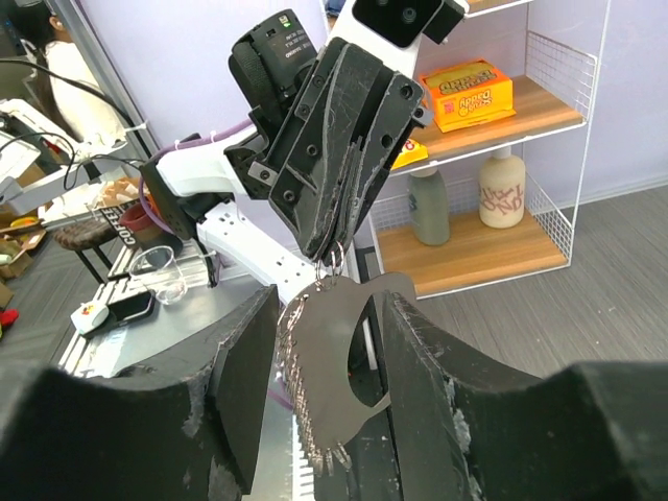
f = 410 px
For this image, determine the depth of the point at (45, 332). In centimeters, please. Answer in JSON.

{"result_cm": 217.3}

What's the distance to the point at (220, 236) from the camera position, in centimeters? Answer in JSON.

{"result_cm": 55.2}

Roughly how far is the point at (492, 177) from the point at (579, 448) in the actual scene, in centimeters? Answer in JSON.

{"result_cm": 70.9}

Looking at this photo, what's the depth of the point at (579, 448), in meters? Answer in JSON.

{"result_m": 0.036}

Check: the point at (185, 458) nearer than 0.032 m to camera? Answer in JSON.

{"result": false}

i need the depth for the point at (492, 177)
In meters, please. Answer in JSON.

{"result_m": 0.687}

